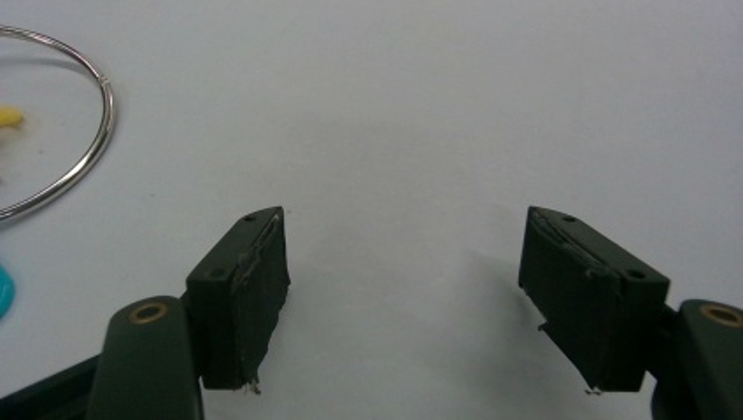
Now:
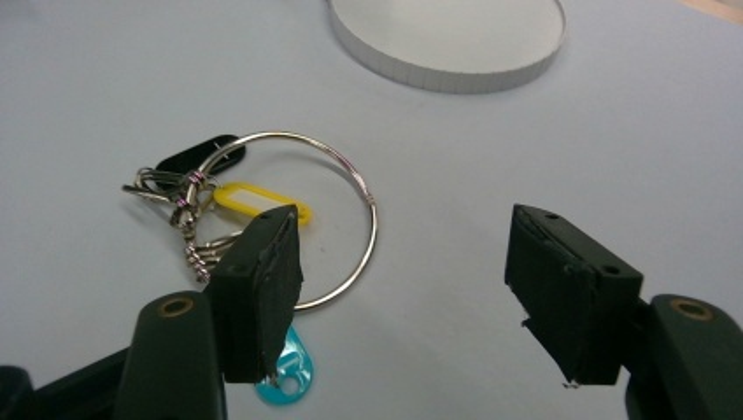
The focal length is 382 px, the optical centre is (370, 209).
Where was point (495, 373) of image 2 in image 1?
hidden
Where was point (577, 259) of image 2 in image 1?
on the gripper
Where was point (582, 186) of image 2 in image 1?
[373, 23]
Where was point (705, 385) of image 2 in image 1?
on the gripper
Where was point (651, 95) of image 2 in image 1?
out of view
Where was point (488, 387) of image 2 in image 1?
hidden
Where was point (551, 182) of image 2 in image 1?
[337, 27]
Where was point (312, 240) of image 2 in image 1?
[28, 144]
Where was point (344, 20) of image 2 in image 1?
out of view
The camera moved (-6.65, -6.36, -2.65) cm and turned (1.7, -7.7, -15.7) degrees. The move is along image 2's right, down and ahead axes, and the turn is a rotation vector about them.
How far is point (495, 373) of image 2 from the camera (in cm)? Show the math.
Match in image 1: hidden, so can't triangulate
Depth by eye ≈ 15.2 cm
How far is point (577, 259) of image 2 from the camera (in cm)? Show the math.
Match in image 1: it moves with the camera, so can't triangulate
Depth by eye ≈ 7.3 cm
